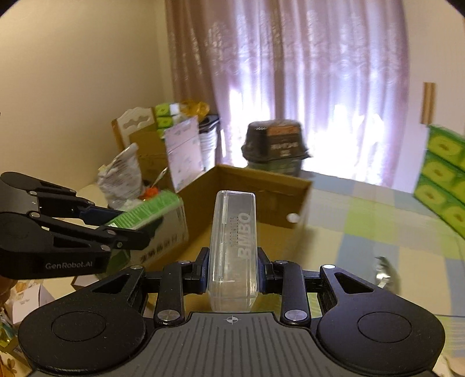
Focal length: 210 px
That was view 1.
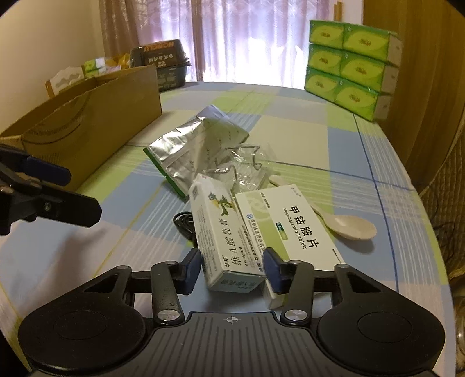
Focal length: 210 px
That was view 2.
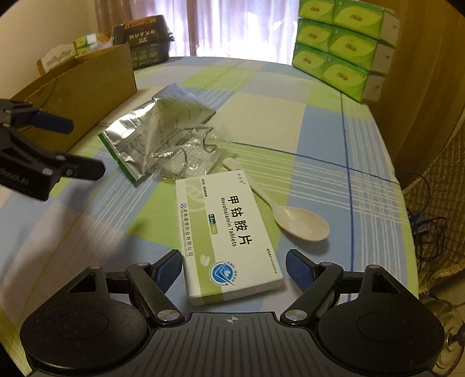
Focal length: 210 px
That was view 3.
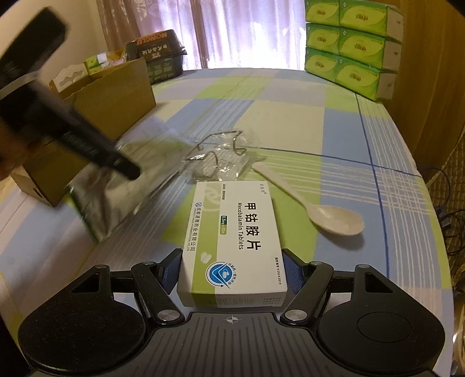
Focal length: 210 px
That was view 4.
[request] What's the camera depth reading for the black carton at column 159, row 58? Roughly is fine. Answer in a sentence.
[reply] The camera is separated from the black carton at column 159, row 58 by 0.5 meters.
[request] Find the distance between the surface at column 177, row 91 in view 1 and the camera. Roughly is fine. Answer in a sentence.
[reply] The distance between the lens and the surface at column 177, row 91 in view 1 is 1.7 meters.
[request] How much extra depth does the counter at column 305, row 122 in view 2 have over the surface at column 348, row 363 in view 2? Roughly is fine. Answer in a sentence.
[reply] The counter at column 305, row 122 in view 2 sits deeper in the scene than the surface at column 348, row 363 in view 2, by 0.4 meters.
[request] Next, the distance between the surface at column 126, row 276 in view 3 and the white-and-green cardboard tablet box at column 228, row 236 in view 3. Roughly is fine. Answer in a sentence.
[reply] The 3D distance between the surface at column 126, row 276 in view 3 and the white-and-green cardboard tablet box at column 228, row 236 in view 3 comes to 0.1 meters.
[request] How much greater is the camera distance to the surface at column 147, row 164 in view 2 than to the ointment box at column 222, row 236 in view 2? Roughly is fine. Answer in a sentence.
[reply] Along the viewing axis, the surface at column 147, row 164 in view 2 lies beyond the ointment box at column 222, row 236 in view 2 by 0.2 meters.
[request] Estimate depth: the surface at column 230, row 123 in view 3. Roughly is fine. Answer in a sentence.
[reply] The camera sees the surface at column 230, row 123 in view 3 at a depth of 0.3 meters.
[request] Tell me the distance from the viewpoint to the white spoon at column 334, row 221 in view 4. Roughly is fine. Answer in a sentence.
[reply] The camera depth at the white spoon at column 334, row 221 in view 4 is 0.2 meters.
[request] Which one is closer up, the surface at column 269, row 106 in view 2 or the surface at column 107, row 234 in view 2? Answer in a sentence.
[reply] Of the surface at column 269, row 106 in view 2 and the surface at column 107, row 234 in view 2, nearest the camera position is the surface at column 107, row 234 in view 2.
